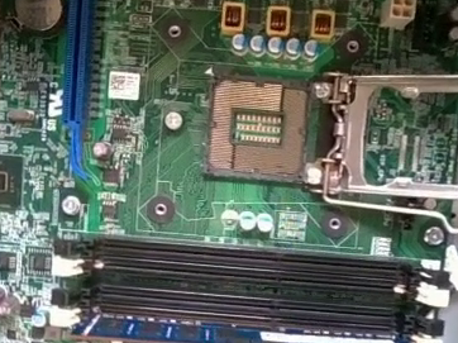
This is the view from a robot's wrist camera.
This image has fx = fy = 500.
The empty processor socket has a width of 39 mm.
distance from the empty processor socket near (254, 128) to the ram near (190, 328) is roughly 87 mm
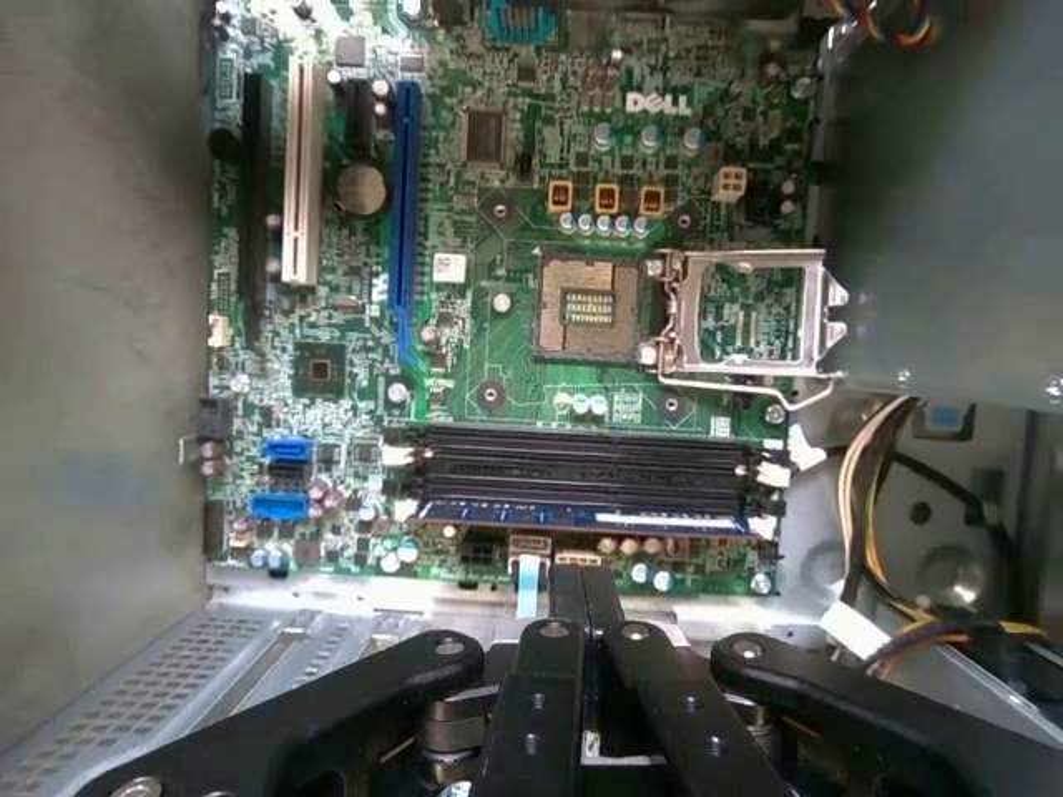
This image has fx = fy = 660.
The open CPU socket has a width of 41 mm.
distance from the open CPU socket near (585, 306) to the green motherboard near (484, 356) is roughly 46 mm
